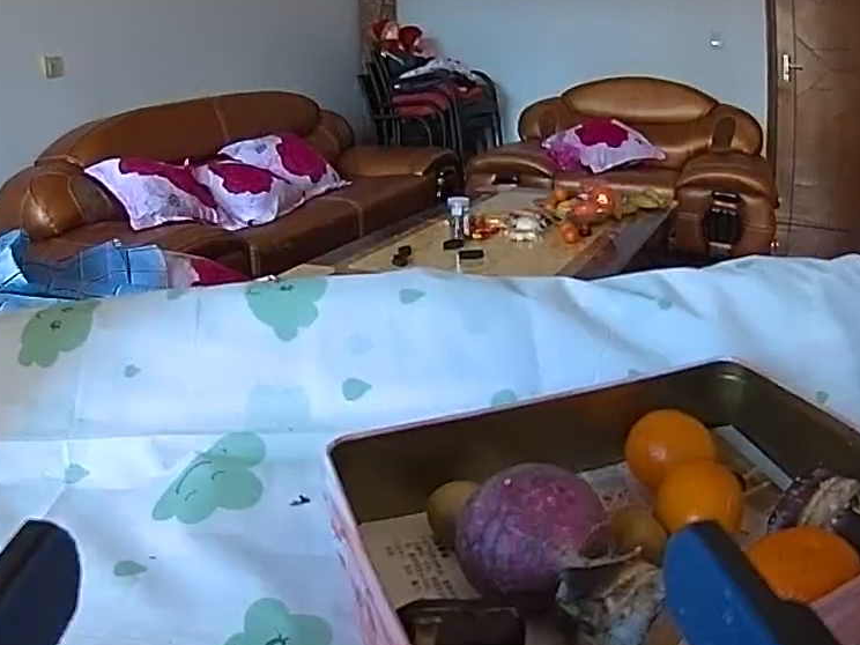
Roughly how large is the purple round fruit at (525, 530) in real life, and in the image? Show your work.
True size ≈ 4.9 cm
Endpoints: (467, 577), (585, 483)
Size in the image = √((585 - 467)² + (577 - 483)²) = 151 px
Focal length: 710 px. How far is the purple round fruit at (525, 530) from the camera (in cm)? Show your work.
Depth = focal length · true size / size in the image = 710 · 4.9 / 151 = 23.0 cm
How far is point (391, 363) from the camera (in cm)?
35.9
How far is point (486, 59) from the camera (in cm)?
425.5
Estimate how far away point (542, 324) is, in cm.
36.1
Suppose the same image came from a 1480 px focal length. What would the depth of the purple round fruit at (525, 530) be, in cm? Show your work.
Depth = focal length · true size / size in the image = 1480 · 4.9 / 151 = 48.0 cm
